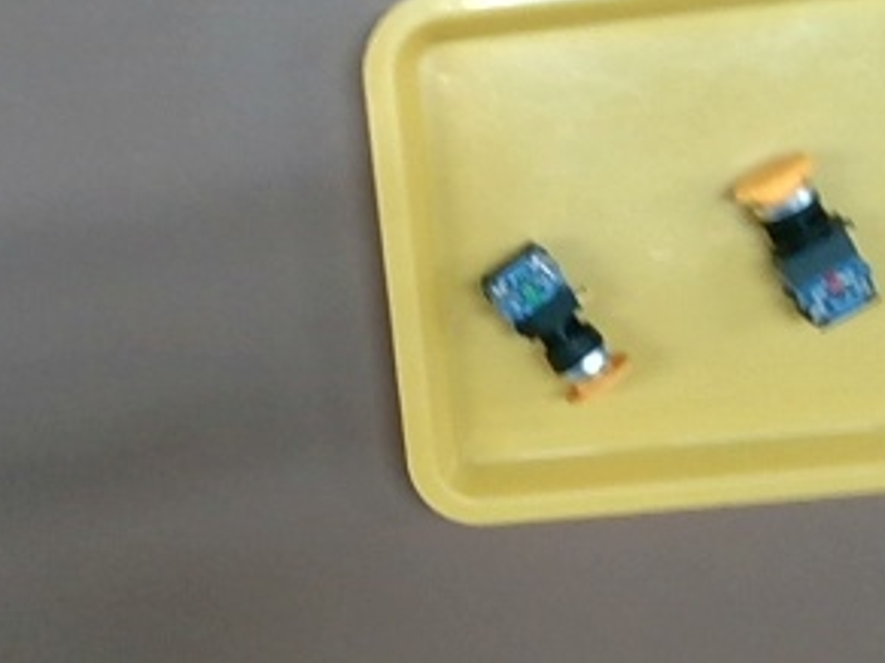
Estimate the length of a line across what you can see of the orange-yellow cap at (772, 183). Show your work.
Actual span ≈ 3.9 cm
Endpoints: (735, 202), (814, 162)
Apparent span = √((814 − 735)² + (202 − 162)²) = 89 px
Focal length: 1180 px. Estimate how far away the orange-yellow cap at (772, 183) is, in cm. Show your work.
Depth = focal length × actual span / apparent span = 1180 × 3.9 / 89 = 51.7 cm
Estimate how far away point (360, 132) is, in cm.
57.9
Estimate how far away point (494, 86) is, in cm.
57.0
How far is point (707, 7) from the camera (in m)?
0.549
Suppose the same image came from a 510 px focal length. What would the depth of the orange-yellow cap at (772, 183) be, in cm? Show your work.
Depth = focal length × actual span / apparent span = 510 × 3.9 / 89 = 22.3 cm
